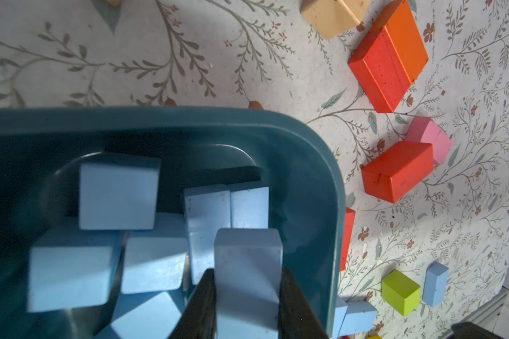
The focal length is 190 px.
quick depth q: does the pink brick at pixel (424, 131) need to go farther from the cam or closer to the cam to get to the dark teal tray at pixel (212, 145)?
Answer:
closer
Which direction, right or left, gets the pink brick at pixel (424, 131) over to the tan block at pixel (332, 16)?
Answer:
left
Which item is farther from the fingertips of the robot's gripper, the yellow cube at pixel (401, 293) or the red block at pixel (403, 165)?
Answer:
yellow cube
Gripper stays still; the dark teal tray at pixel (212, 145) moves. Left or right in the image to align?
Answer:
right
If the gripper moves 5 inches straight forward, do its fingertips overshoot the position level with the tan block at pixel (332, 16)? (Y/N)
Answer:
Y
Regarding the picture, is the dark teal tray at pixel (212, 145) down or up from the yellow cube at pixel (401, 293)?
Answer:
up
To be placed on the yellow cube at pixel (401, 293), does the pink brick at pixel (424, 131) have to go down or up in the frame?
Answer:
down
